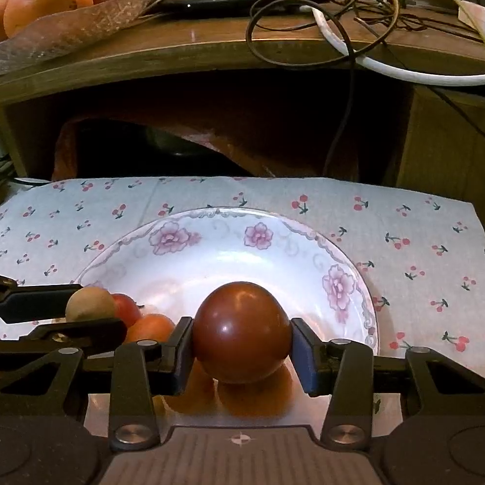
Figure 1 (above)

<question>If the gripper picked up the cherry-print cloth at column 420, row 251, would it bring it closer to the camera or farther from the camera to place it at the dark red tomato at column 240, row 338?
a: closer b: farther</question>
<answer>a</answer>
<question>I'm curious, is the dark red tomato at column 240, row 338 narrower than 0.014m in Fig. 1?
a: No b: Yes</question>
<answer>a</answer>
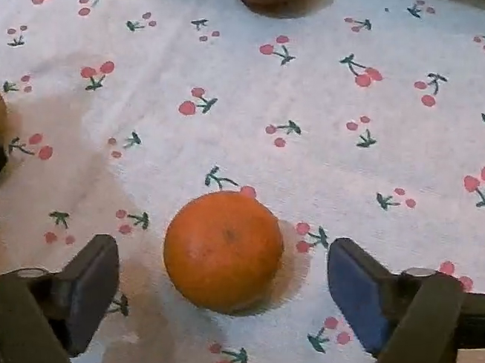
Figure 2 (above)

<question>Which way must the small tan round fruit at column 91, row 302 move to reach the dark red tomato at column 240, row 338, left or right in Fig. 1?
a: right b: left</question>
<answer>a</answer>
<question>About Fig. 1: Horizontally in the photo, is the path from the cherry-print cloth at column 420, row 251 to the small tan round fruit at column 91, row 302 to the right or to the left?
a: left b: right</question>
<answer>a</answer>
